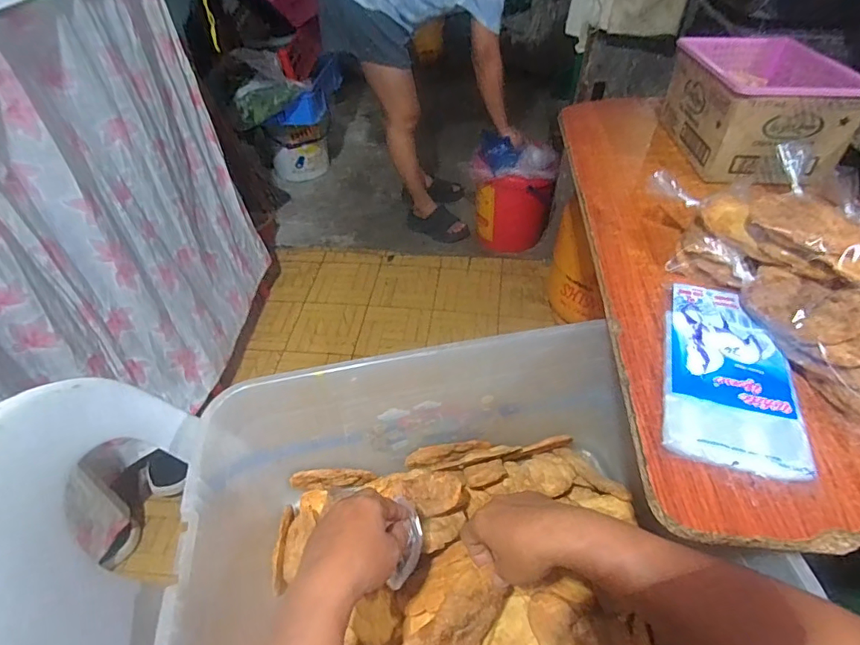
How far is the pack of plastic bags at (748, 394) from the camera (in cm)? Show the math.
Edge pixels: (736, 294), (736, 471)
Actual size ≈ 15.7 cm
Size in pixels = 471 - 294 = 177 px
Focal length ≈ 490 px
Distance from the camera = focal length × actual size / size in pixels = 490 × 15.7 / 177 = 43.5 cm
